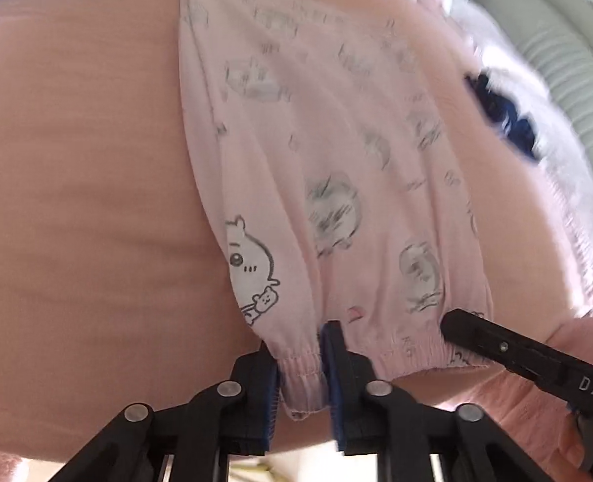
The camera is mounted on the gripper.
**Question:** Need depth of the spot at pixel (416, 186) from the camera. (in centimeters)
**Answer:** 18 centimeters

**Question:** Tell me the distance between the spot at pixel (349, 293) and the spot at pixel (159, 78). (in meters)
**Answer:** 0.15 meters

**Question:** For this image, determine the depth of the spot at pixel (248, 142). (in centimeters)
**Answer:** 14 centimeters

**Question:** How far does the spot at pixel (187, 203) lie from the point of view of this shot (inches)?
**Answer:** 5 inches

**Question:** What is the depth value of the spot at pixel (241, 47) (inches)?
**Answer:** 7 inches

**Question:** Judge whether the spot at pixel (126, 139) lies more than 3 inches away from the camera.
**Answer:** yes

